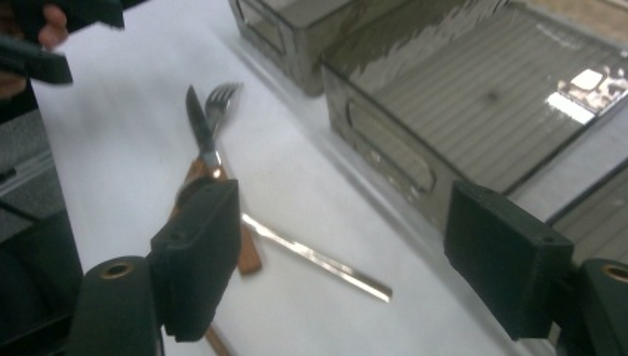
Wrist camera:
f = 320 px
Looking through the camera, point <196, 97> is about thirty-two centimetres away.
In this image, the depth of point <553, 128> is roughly twenty-six centimetres.
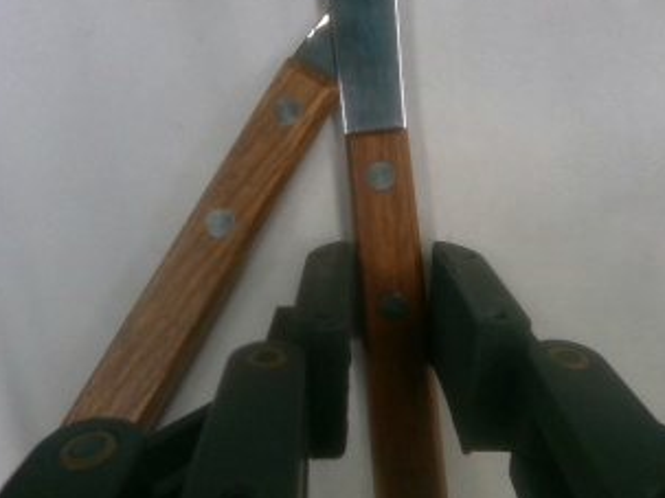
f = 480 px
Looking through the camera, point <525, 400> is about six centimetres away.
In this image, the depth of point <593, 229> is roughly eleven centimetres.
